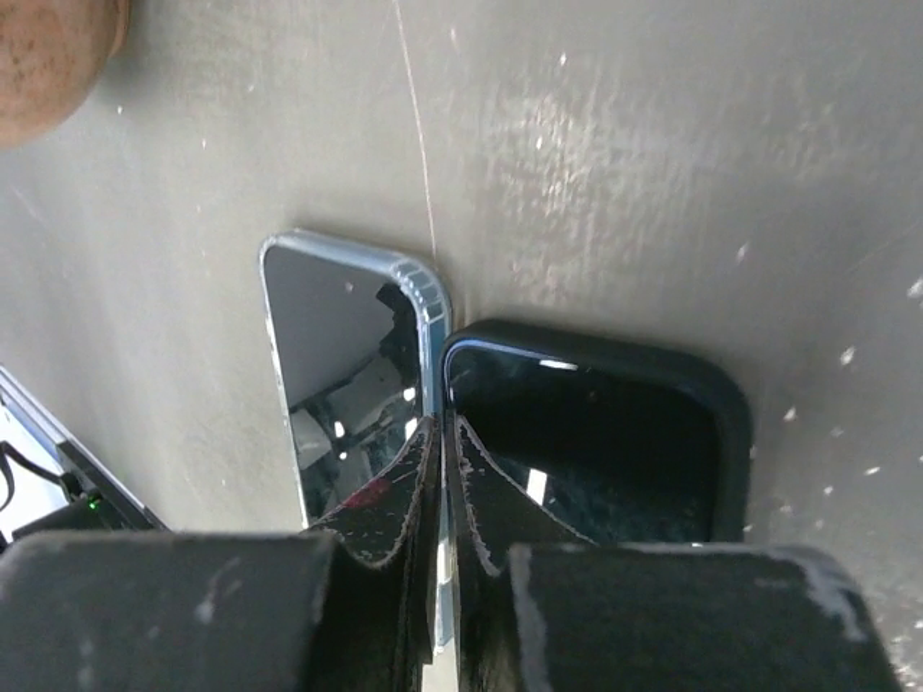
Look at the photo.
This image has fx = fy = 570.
approach-axis distance from the jaw tips to the beige bowl at (55,42): 3.9 inches
the beige bowl at (55,42) left or right of hand: Left
